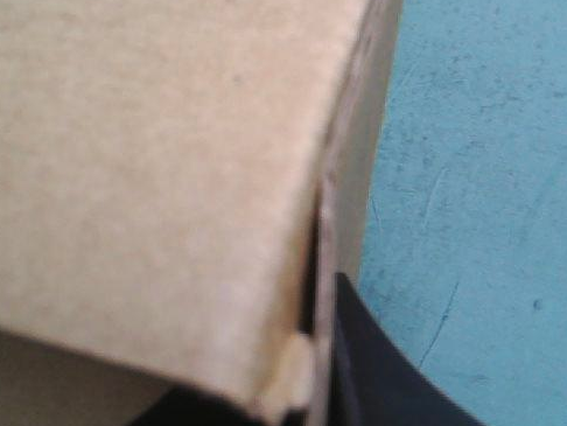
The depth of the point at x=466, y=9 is 29.7 cm.
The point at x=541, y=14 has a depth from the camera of 29.1 cm.
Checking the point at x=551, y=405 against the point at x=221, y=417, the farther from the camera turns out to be the point at x=551, y=405.
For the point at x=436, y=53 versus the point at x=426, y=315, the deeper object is the point at x=436, y=53.
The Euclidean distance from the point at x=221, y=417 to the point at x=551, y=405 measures 19.6 cm.
